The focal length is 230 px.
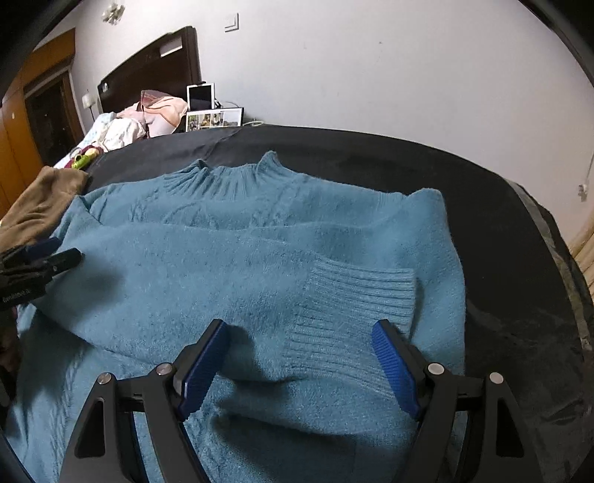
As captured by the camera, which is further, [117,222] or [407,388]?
[117,222]

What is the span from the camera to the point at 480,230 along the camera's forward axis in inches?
7.73

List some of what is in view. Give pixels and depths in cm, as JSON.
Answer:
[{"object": "fuzzy blue sweater", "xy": [230, 245], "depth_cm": 16.0}]

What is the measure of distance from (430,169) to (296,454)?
35.1 cm

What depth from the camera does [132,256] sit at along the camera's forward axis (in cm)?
15.3

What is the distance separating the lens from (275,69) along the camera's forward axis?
2.228ft

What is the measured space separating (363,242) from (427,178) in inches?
7.10

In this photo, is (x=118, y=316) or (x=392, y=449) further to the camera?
(x=118, y=316)

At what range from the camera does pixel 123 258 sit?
0.498ft

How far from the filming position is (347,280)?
14.0cm

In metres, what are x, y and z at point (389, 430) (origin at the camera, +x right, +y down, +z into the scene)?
(0.044, 0.085, 0.086)

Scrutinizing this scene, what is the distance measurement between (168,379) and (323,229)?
0.438 feet

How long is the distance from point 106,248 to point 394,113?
864 mm

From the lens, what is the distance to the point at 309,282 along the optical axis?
13.9cm

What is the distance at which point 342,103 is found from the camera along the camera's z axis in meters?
0.693

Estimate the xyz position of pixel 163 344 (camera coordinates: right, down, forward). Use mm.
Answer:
(-81, 49, 111)

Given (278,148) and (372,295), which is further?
(278,148)

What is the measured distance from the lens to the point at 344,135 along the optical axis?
32.9 centimetres
